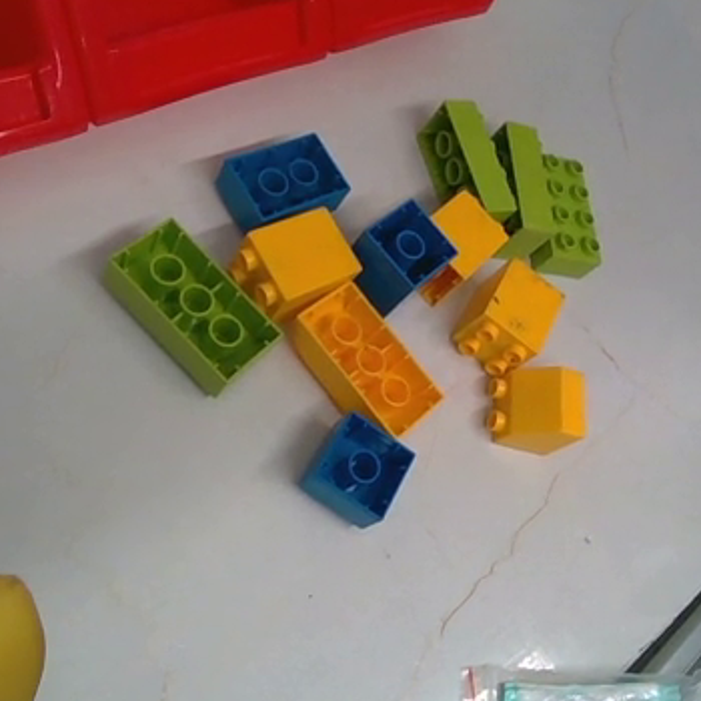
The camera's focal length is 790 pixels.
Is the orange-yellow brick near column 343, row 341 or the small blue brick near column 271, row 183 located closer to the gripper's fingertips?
the orange-yellow brick

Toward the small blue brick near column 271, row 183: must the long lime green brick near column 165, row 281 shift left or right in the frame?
right

